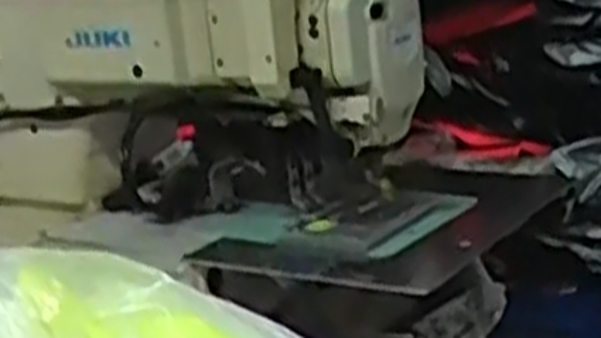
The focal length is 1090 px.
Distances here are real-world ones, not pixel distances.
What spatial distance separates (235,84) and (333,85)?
99 millimetres

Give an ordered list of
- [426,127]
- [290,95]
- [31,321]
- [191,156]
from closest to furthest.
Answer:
[31,321]
[290,95]
[191,156]
[426,127]

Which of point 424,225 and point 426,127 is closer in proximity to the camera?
point 424,225

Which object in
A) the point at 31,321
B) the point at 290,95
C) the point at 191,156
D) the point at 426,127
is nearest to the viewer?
the point at 31,321

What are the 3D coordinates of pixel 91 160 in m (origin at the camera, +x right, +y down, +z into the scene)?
(-0.220, -0.009, 1.169)

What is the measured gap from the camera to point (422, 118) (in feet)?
5.459

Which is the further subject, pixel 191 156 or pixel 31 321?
pixel 191 156

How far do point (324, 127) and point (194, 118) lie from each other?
17.7cm

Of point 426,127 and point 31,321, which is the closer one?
point 31,321

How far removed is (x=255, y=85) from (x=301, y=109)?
0.053 metres

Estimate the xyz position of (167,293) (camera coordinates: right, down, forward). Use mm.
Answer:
(-55, 51, 452)

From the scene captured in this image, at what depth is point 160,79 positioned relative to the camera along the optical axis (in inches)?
41.77

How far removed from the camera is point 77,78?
3.669 feet

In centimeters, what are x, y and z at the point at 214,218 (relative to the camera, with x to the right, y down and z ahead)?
(-8.8, 5.1, 112.2)

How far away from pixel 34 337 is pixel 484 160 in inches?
48.98

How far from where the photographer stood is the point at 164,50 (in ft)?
3.429

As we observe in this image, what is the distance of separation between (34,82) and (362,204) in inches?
14.42

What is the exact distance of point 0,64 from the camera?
1.178 meters

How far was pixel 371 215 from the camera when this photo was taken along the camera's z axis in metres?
1.066

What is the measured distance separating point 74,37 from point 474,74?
2.721 feet

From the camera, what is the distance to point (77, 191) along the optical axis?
1195mm

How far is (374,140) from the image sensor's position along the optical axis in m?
1.024

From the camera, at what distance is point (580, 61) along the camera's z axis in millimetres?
1581
